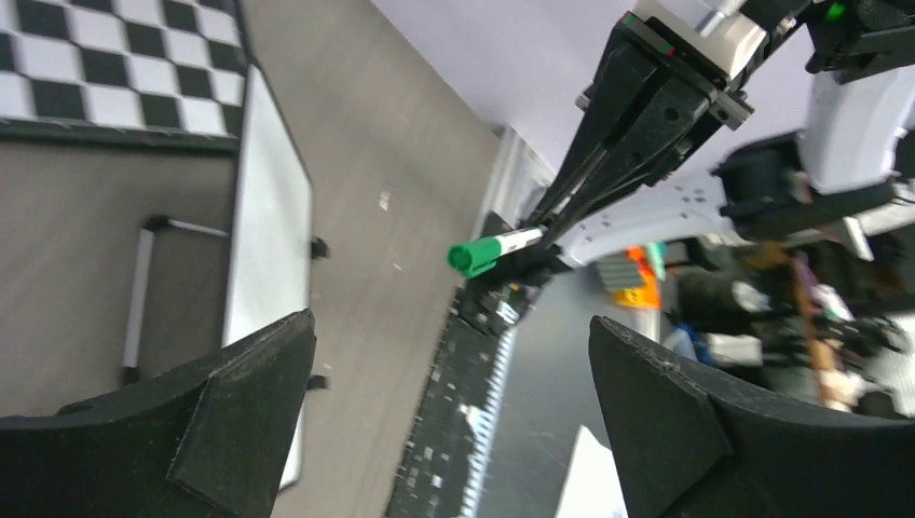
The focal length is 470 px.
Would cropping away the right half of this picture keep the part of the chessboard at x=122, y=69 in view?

Yes.

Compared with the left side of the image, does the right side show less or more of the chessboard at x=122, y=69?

Less.

